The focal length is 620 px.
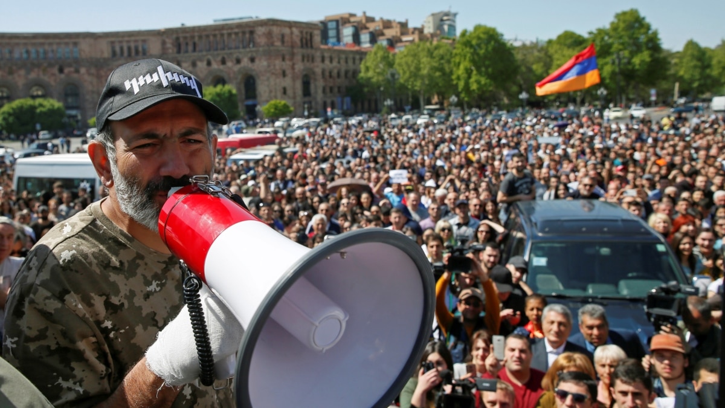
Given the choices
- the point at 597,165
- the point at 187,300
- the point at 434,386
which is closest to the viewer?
the point at 187,300

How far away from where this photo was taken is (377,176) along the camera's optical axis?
12.3m

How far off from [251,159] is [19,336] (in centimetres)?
1962

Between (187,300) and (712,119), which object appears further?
(712,119)

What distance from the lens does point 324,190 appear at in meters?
11.4

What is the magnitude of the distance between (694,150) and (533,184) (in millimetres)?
10214

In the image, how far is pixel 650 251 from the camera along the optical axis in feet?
18.0

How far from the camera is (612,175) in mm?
11594

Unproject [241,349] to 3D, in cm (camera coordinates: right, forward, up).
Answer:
(-23, 116, -27)

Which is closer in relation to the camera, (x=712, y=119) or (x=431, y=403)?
(x=431, y=403)

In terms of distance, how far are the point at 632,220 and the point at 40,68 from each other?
86.8 m

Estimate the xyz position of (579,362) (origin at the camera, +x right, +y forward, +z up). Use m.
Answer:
(1.36, 3.88, -1.00)

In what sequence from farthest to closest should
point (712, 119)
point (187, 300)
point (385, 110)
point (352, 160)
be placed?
point (385, 110), point (712, 119), point (352, 160), point (187, 300)

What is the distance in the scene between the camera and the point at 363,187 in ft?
34.7

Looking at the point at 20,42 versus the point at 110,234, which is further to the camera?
the point at 20,42

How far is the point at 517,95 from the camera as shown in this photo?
75312 millimetres

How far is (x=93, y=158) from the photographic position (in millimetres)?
1989

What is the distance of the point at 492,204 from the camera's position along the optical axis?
8.62 metres

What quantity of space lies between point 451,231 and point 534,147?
1335 cm

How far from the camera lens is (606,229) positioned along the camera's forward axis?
5.64 m

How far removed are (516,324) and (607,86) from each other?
65527 mm

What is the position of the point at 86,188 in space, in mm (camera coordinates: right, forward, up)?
(-5759, 12875, 315)

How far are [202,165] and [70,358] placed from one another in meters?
0.64
